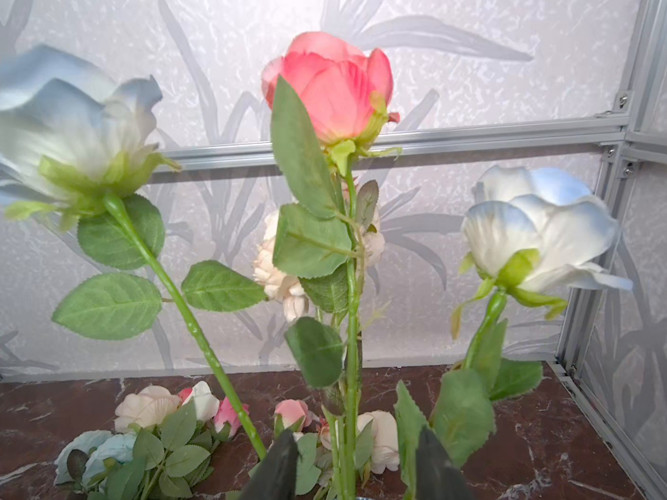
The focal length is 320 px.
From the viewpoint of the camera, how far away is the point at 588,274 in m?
0.14

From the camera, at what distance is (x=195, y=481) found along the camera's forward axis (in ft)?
1.43

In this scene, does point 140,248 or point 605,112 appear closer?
point 140,248

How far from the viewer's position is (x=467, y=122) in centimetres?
47.6

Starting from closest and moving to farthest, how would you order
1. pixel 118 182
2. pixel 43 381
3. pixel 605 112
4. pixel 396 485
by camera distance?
pixel 118 182, pixel 396 485, pixel 605 112, pixel 43 381

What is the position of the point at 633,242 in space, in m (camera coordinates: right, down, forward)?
(0.454, -0.010, 0.454)

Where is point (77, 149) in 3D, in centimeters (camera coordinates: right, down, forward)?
(-11.6, -4.2, 15.4)

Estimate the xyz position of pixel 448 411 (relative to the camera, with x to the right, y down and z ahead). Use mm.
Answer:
(56, 74, 149)

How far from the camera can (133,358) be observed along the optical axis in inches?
27.35

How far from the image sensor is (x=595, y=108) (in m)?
0.45

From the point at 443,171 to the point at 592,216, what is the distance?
39.5cm

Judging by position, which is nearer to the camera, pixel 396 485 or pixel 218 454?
pixel 396 485

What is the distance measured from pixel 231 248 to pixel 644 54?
66.2cm

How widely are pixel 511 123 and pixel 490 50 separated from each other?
9.8 cm

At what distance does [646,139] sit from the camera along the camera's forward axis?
1.304 ft

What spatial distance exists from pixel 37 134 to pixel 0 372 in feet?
2.88

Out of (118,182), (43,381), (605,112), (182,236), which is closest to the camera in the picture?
(118,182)

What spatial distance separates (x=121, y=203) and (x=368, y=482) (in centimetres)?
42.6

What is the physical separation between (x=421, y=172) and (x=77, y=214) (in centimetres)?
44.6

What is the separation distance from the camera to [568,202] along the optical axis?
5.33 inches

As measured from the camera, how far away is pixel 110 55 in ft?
1.59

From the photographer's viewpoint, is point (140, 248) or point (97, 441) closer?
point (140, 248)

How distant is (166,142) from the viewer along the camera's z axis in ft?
1.72
